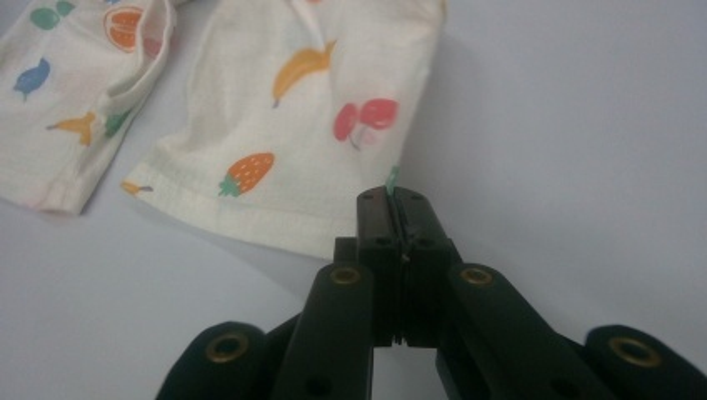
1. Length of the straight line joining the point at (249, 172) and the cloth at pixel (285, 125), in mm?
30
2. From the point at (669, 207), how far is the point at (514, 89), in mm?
84
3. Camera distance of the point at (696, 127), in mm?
162
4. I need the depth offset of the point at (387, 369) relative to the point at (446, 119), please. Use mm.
-45
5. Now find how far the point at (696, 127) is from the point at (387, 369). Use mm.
173
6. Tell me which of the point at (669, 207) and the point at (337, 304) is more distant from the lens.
point at (669, 207)
